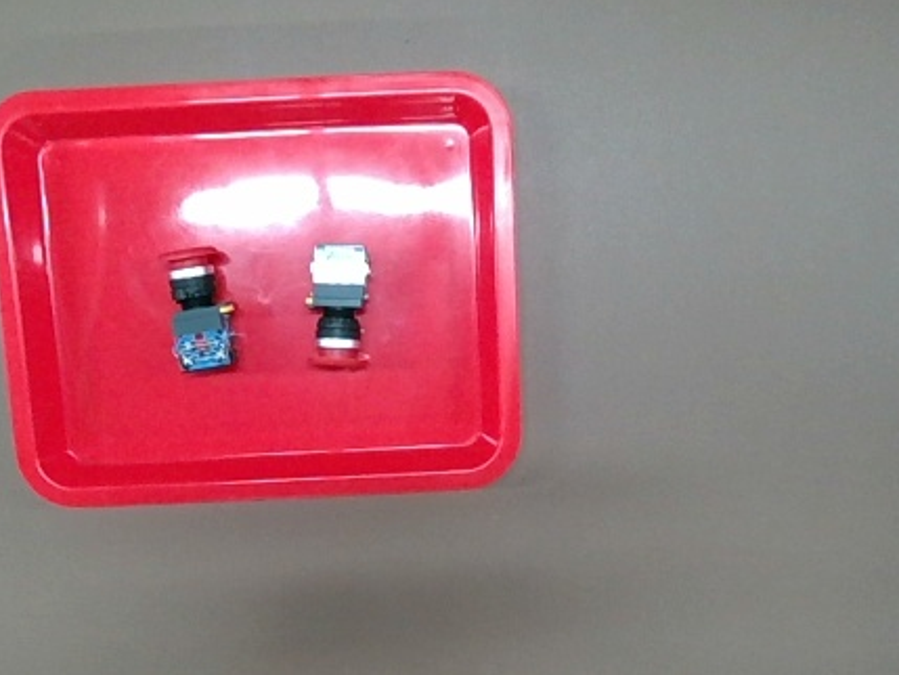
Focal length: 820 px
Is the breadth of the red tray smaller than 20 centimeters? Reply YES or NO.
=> NO.
